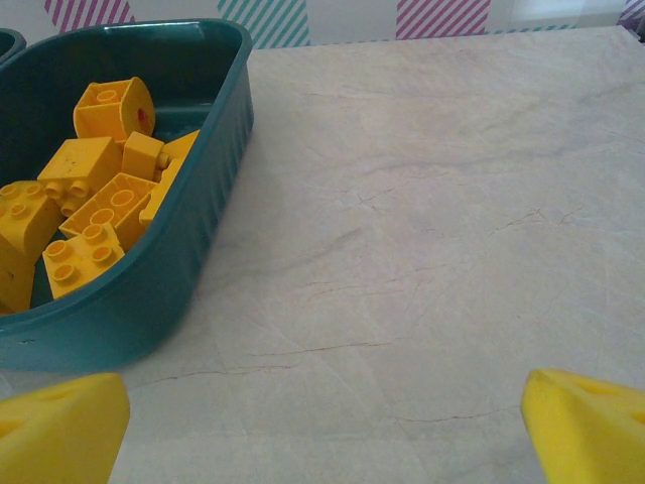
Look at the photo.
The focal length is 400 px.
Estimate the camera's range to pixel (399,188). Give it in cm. Roughly 24.3 cm.
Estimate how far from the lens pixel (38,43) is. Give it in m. I'd say 0.270 m.
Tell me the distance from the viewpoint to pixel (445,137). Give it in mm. The camera is 272 mm from pixel (445,137).
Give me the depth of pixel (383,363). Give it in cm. I'd say 17.2 cm.
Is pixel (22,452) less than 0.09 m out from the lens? Yes.
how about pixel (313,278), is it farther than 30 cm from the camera No.
